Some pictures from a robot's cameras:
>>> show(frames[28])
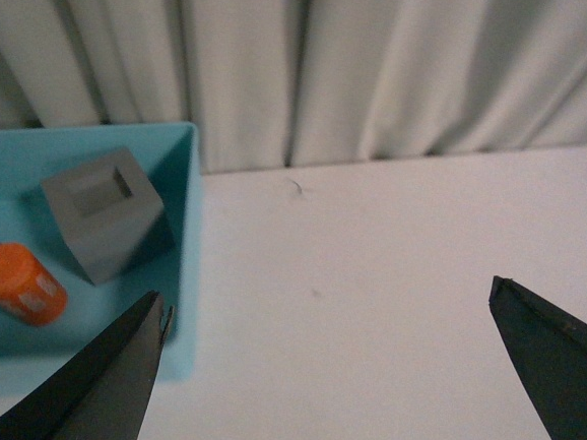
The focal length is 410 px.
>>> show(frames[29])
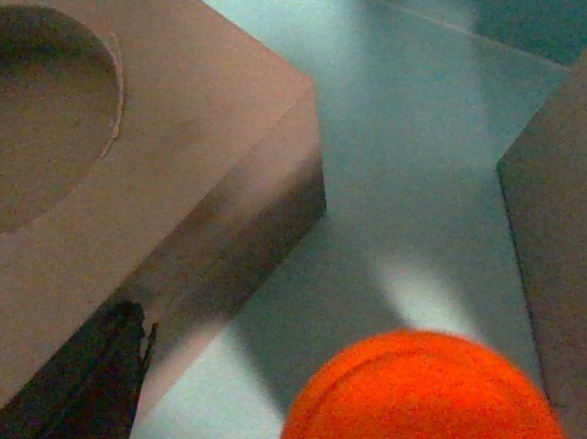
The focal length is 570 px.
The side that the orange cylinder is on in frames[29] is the right.
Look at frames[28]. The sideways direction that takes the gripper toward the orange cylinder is left.
